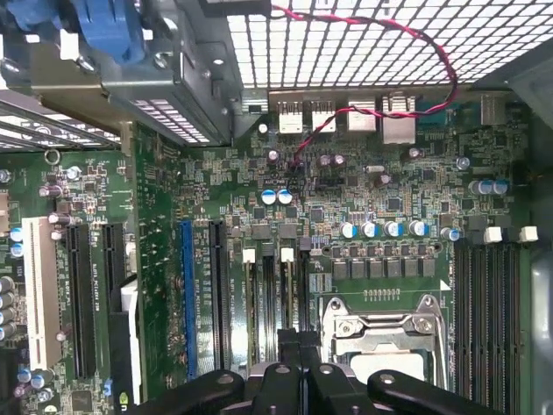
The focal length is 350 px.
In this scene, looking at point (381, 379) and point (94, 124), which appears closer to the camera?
point (381, 379)

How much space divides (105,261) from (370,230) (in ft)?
0.505

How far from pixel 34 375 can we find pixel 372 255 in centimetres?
20.9

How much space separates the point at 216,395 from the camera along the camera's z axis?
0.314 feet

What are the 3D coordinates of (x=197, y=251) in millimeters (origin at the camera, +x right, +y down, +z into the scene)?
(-46, 26, 204)

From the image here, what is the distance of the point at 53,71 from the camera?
9.4 cm

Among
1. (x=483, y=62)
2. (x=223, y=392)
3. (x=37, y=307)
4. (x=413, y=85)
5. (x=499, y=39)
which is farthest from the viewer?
(x=37, y=307)

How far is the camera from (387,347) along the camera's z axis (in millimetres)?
202

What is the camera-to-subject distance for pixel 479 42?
12.3 cm

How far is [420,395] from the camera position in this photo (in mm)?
96

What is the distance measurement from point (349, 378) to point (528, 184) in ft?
0.578

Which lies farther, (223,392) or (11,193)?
(11,193)

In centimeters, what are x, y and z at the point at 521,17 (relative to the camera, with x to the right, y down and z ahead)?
(7.5, -5.8, 10.6)

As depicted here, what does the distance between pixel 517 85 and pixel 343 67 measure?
83mm

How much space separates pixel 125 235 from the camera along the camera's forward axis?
203 millimetres

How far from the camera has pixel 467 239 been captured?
19.4 cm

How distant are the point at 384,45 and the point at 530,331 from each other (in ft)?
0.643

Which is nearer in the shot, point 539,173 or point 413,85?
point 413,85

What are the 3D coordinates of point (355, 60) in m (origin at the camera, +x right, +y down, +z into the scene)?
(0.030, -0.057, 0.134)

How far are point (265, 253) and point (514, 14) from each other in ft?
0.456

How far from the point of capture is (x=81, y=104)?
11.0 cm

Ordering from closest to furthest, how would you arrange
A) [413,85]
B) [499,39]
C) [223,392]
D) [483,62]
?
[223,392], [499,39], [483,62], [413,85]

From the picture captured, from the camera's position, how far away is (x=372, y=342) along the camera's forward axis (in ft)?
0.659
